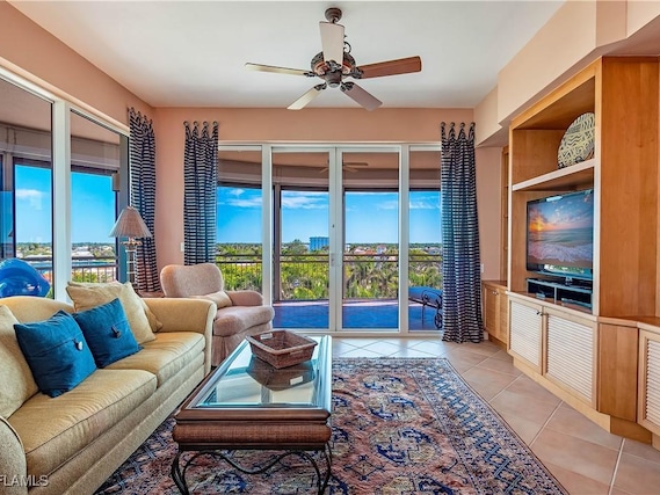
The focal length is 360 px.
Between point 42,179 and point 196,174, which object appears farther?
point 196,174

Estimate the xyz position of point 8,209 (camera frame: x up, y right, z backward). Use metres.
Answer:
(0.29, -2.41, -2.80)

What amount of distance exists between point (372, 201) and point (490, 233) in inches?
61.2

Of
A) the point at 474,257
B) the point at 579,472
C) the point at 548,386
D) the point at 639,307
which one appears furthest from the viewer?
the point at 474,257

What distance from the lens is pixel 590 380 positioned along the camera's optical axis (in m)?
2.44

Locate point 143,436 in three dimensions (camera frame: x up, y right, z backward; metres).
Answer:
(-1.08, -1.06, -2.11)

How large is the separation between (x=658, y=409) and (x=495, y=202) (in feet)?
9.68

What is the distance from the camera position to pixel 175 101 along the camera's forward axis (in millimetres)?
4460

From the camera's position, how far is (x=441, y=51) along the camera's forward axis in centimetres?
316

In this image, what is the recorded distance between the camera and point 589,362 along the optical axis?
8.07 feet

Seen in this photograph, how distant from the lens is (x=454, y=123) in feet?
15.0

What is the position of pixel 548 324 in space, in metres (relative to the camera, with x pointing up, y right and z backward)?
(-0.63, 1.81, -2.97)

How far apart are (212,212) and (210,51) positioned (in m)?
1.91

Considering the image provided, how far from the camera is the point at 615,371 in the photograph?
2303 millimetres

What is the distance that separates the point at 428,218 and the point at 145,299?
3.45m

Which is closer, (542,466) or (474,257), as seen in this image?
(542,466)

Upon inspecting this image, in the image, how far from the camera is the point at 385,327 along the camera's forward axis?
193 inches

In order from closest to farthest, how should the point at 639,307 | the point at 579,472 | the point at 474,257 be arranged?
the point at 579,472 → the point at 639,307 → the point at 474,257

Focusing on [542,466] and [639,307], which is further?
[639,307]

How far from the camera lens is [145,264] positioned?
443 cm

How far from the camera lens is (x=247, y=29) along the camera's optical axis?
2888mm

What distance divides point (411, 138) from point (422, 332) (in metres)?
2.52

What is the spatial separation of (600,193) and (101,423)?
3.17m
